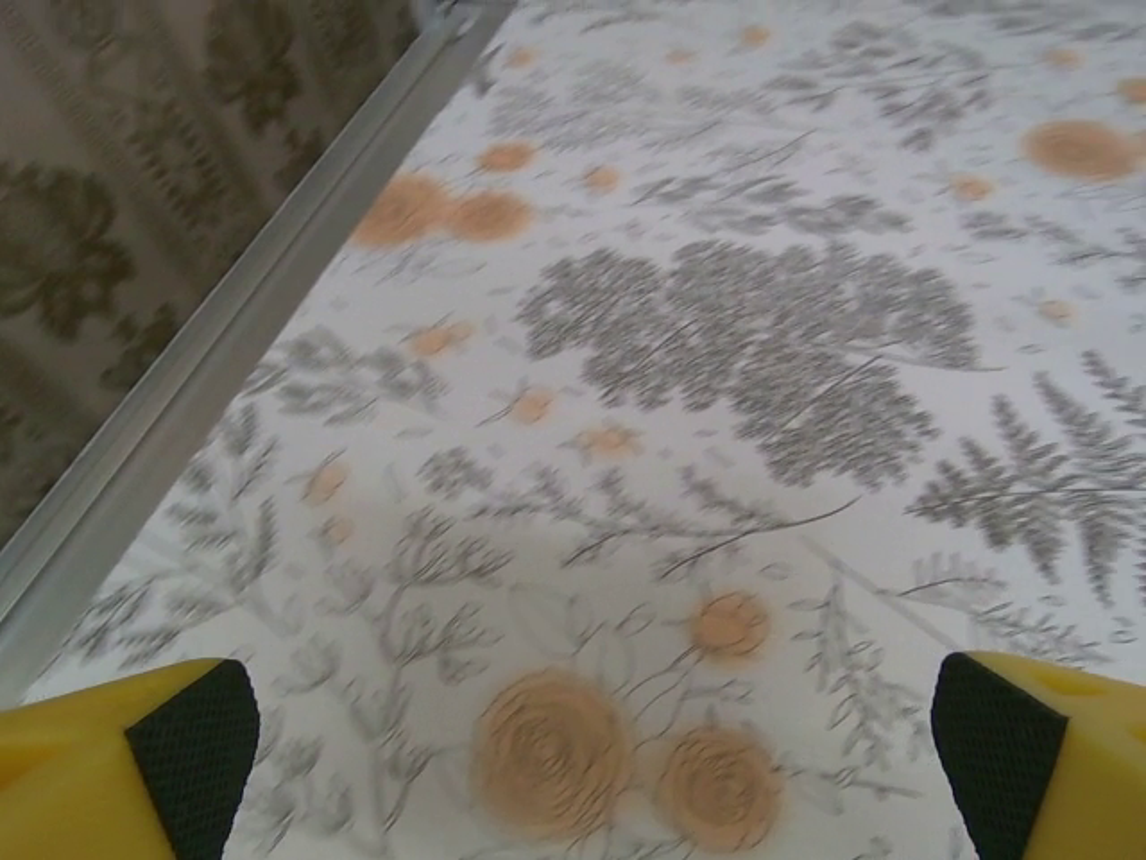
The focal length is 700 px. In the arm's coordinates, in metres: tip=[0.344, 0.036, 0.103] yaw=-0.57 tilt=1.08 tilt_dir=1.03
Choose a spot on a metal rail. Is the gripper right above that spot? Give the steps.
Metal rail: pixel (197, 377)
Where the gripper would land: (612, 792)
Error right in the image ~ -0.157 m
Error up in the image ~ 0.149 m
Image right, in the arm's axes = (cos(yaw), sin(yaw)) = (cos(-0.57), sin(-0.57)) = (0.842, -0.540)
Image up, in the arm's axes = (-sin(yaw), cos(yaw)) = (0.540, 0.842)
Move = error right * image right + error up * image up = -0.157 * (0.842, -0.540) + 0.149 * (0.540, 0.842) = (-0.052, 0.210) m
Target = tip + move = (0.344, 0.036) + (-0.052, 0.210) = (0.292, 0.246) m
Distance to move = sqrt((-0.052)**2 + 0.210**2) = 0.216 m
Lined up (within 0.02 m)? 0.216 >= 0.02, so no
